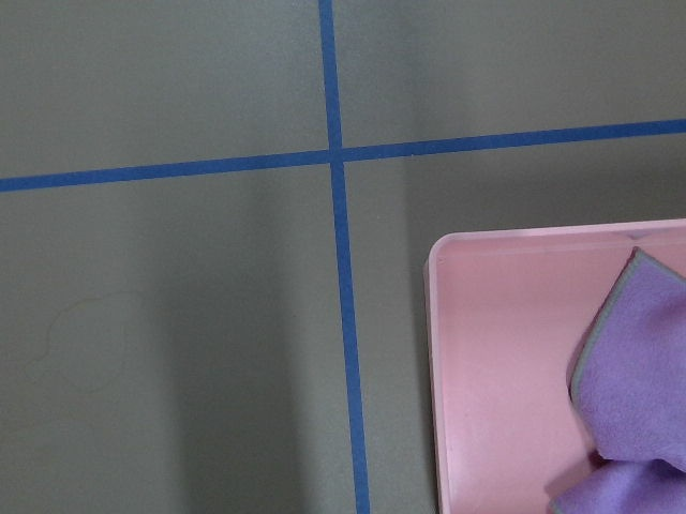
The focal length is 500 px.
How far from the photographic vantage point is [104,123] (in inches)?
14.86

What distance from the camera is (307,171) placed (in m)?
0.37

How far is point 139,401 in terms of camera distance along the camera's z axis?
37.1cm

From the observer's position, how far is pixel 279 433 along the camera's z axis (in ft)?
1.21

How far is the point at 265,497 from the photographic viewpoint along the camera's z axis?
1.203ft

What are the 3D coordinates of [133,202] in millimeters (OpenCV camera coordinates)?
(-160, -40, 375)

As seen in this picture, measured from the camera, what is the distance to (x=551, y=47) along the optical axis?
36.5 centimetres

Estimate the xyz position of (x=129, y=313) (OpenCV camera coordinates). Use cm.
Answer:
(-16.2, 4.4, 37.3)

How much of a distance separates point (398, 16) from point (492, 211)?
0.16 meters

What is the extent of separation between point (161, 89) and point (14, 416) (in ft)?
0.89

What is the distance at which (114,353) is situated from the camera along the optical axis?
0.37 m

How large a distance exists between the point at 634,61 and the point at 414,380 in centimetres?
28.5

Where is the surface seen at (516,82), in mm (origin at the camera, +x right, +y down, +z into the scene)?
(127, -127, 366)

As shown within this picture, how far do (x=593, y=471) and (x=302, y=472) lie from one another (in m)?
0.21

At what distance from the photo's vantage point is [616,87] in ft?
1.19

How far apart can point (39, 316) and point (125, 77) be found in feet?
0.64

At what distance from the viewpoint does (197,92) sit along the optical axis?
375 millimetres

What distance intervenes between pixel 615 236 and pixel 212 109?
1.014 feet
